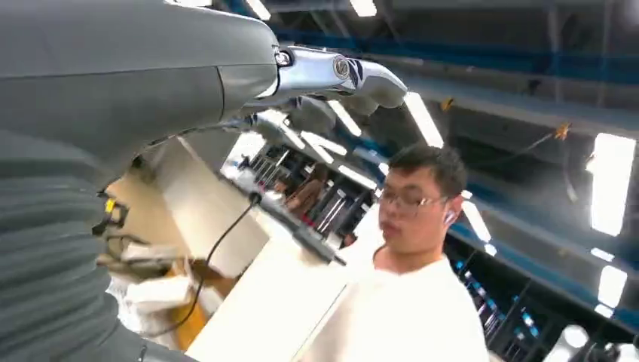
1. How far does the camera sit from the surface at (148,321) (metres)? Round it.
0.51 metres.
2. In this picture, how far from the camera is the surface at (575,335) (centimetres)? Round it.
142 centimetres.
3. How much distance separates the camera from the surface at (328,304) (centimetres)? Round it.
55 centimetres.
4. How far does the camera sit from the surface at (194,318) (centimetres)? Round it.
52 centimetres.
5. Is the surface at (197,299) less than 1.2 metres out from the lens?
Yes.
